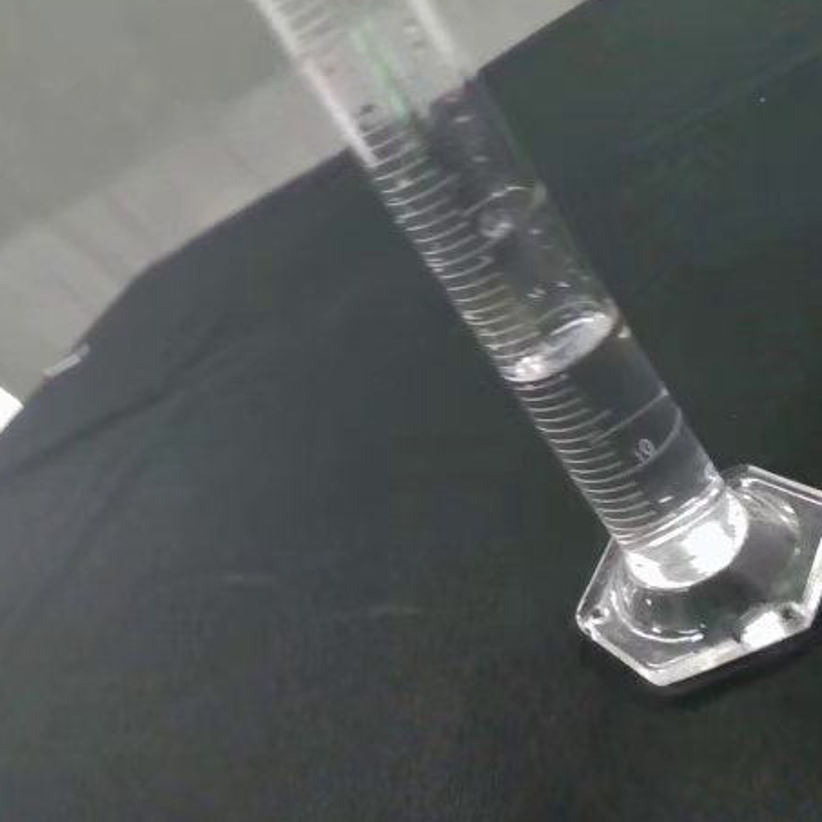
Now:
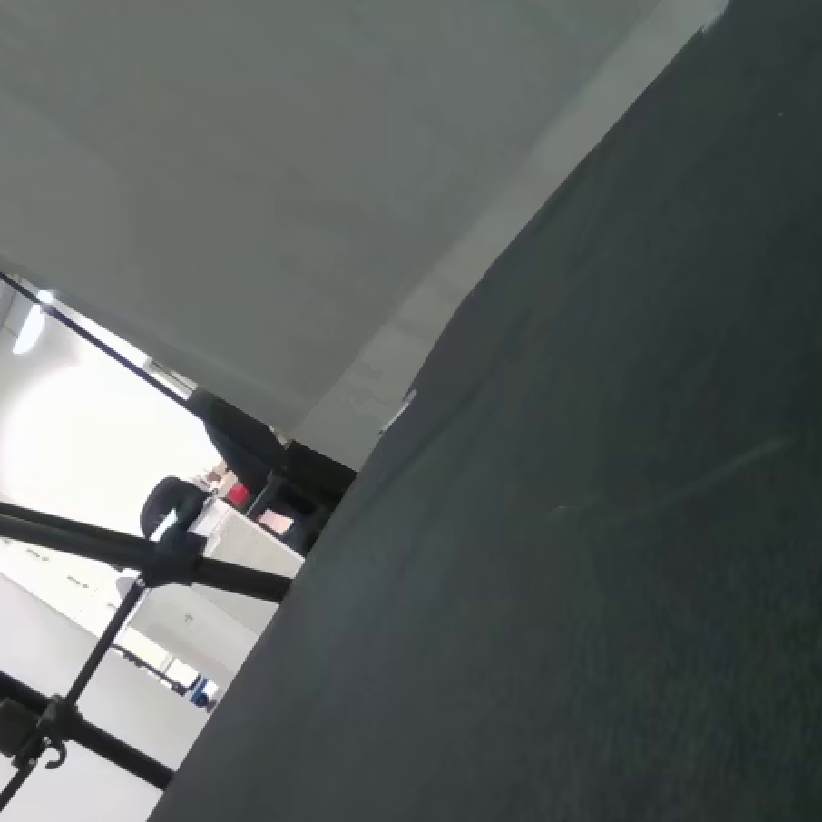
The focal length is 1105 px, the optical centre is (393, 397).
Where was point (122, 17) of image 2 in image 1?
out of view
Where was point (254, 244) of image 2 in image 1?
out of view
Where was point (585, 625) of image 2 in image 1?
[252, 693]
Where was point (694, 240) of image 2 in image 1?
[381, 362]
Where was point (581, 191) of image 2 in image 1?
[286, 218]
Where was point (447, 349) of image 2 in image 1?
[128, 317]
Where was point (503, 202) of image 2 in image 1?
[197, 148]
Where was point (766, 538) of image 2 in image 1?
[396, 678]
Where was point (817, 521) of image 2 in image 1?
[430, 681]
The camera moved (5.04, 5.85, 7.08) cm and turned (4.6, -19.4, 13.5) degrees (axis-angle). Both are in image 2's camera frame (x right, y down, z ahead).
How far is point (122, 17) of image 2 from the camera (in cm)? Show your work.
Match in image 1: out of view, so can't triangulate
Depth by eye ≈ 152.5 cm
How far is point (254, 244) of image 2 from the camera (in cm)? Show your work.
Match in image 1: out of view, so can't triangulate
Depth by eye ≈ 167.3 cm
